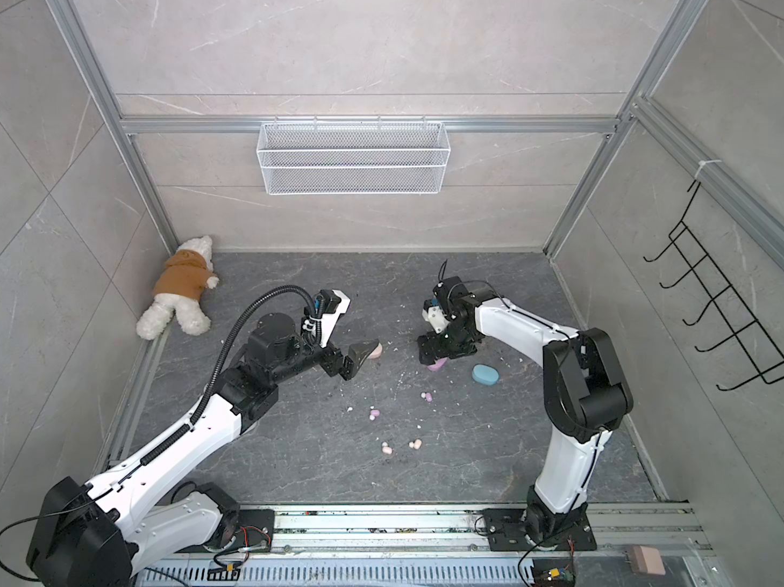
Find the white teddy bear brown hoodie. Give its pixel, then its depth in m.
(184, 276), 1.070 m
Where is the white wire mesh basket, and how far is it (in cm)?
(423, 147), 94.1 cm
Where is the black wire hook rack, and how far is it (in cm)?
(682, 236), 78.5 cm
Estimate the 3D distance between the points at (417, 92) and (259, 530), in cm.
97.4
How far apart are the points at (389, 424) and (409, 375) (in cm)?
13.8
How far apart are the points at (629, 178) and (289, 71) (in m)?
0.841
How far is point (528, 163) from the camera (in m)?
1.040
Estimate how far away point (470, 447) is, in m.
0.857
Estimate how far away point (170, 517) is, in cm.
55.3
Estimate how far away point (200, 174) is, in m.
1.062
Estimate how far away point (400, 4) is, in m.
0.759
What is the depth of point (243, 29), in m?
0.795
